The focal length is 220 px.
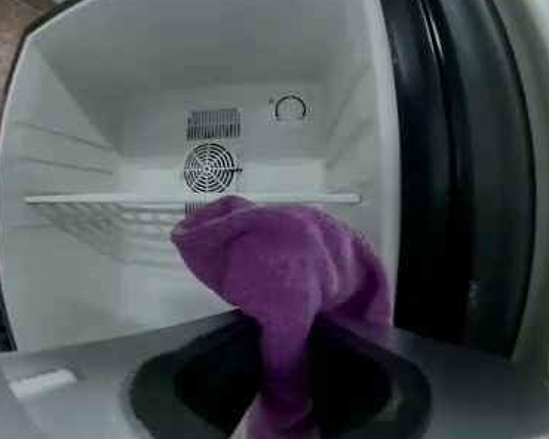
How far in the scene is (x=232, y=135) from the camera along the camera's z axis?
0.288m

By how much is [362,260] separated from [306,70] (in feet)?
0.886

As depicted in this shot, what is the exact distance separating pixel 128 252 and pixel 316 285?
0.375m

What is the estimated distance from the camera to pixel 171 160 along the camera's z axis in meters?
0.316

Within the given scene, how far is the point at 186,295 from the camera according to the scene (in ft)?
1.076

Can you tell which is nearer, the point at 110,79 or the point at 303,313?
the point at 303,313

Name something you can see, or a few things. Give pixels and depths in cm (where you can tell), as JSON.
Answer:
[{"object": "wire shelf", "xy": [132, 199]}, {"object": "purple cloth", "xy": [282, 307], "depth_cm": 8.3}]

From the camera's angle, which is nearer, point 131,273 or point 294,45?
point 294,45

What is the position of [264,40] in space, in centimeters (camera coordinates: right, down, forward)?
(-1.3, -20.1, 20.9)

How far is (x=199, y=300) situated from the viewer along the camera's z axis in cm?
32.4

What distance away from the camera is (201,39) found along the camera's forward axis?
203 mm

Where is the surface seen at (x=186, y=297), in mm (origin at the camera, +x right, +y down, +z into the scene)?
(-136, 121, 328)

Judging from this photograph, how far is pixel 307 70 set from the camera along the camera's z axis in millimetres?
256

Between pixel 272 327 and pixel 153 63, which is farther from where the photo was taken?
pixel 153 63

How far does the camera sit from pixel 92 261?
289 millimetres

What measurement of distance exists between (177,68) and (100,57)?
103 mm

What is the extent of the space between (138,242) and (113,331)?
151mm

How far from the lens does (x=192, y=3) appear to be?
0.150m
